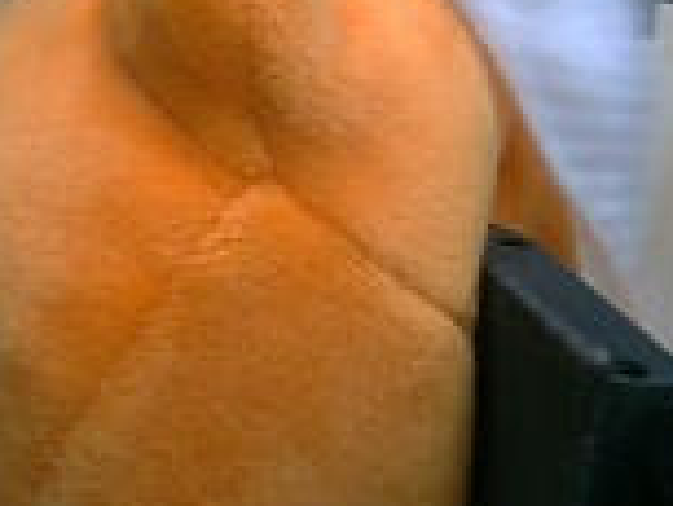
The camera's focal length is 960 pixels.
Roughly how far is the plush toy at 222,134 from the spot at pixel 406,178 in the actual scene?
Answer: 1.7 cm.
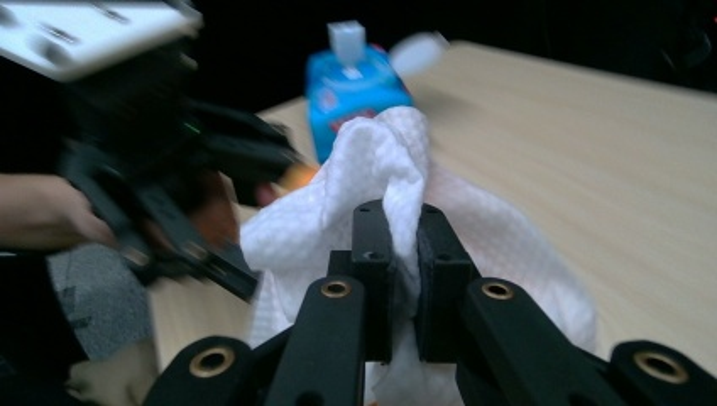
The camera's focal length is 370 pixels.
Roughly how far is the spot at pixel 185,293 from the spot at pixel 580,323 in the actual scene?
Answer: 28.9 cm.
